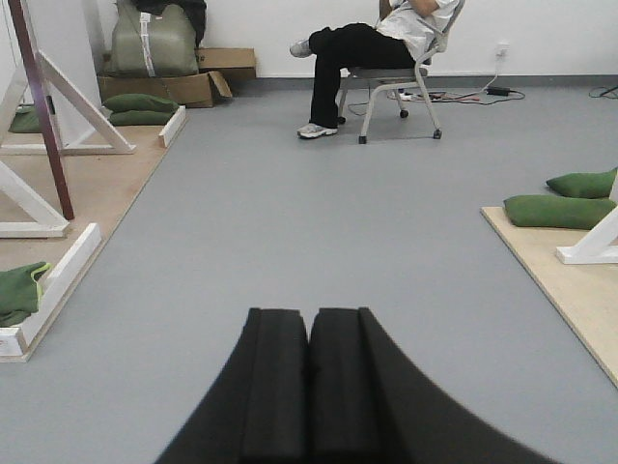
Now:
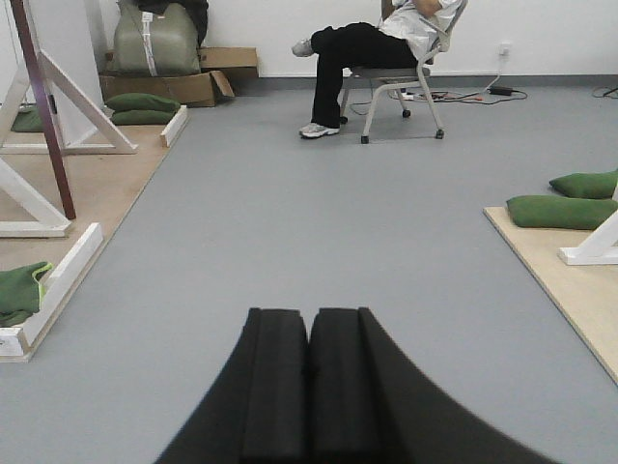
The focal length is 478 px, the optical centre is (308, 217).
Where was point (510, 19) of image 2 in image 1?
[507, 20]
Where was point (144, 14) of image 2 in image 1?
[142, 15]
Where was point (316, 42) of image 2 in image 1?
[314, 42]
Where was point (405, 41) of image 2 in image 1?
[402, 41]
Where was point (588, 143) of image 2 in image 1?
[585, 143]
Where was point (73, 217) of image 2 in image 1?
[72, 218]
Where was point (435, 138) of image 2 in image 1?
[433, 138]
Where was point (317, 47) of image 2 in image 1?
[315, 48]
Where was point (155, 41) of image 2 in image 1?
[154, 41]
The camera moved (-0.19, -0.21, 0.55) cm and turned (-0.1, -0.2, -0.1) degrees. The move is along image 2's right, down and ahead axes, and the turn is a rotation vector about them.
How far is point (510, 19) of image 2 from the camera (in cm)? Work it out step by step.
Match in image 1: (507, 20)
Lens distortion: small
Without the rotation = (507, 20) rotated by (0.1, 0.2, 0.1) degrees = (509, 19)
Parallax in x = 509 − 510 = -1 px, too small to triangulate
Estimated depth ≈ 395.1 cm
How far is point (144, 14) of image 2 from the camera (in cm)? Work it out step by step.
Match in image 1: (142, 15)
Lens distortion: small
Without the rotation = (142, 15) rotated by (0.1, 0.2, 0.1) degrees = (144, 14)
Parallax in x = 144 − 144 = 0 px, too small to triangulate
Estimated depth ≈ 353.7 cm
